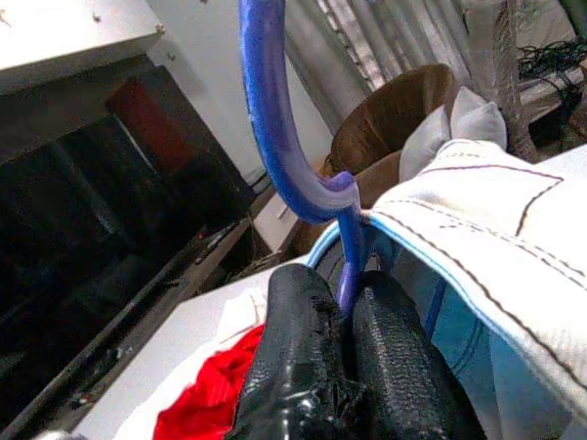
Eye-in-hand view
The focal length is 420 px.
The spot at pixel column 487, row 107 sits 104.9cm from the camera.
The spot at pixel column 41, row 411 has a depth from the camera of 108.0cm.
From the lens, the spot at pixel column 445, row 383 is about 6.1cm away.
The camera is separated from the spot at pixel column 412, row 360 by 6.3cm.
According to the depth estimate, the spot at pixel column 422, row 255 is 8.4cm from the camera.
